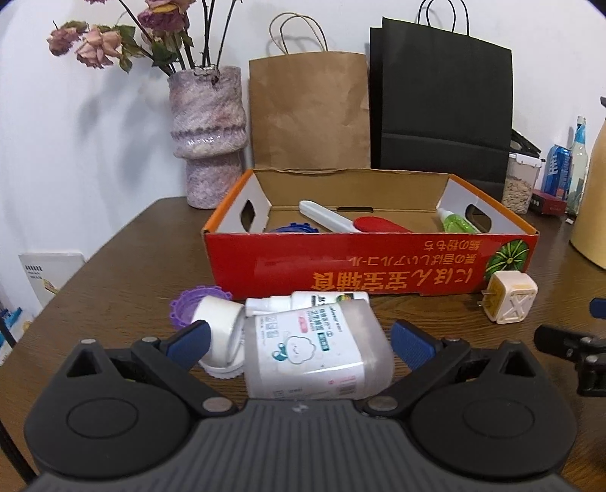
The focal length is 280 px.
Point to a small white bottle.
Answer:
(330, 298)

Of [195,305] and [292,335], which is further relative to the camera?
[195,305]

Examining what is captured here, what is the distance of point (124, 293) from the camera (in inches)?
10.52

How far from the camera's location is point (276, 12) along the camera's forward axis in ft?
1.279

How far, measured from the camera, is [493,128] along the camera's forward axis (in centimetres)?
37.6

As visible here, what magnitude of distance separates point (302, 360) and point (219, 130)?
0.382 m

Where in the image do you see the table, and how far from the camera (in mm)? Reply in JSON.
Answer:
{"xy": [114, 273], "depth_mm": 301}

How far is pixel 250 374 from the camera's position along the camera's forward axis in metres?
0.145

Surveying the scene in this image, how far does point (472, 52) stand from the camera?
0.320 m

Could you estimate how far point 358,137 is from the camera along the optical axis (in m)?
0.440

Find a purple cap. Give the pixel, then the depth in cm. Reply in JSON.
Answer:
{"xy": [184, 309], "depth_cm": 21.8}

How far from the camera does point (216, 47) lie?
1.392 feet

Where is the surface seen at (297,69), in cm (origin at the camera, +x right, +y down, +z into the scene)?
(-0.5, -31.1, 40.8)

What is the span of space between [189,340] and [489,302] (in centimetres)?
25.2

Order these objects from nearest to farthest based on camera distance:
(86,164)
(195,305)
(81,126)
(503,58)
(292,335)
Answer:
(292,335)
(195,305)
(503,58)
(81,126)
(86,164)

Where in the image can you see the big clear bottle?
(314, 348)

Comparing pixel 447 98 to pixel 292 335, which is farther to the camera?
pixel 447 98

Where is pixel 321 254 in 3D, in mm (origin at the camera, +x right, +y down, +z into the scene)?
(17, 1, 228)

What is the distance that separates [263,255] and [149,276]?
0.534 ft

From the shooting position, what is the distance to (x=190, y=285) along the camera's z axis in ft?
0.929

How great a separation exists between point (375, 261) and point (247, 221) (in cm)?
16.5
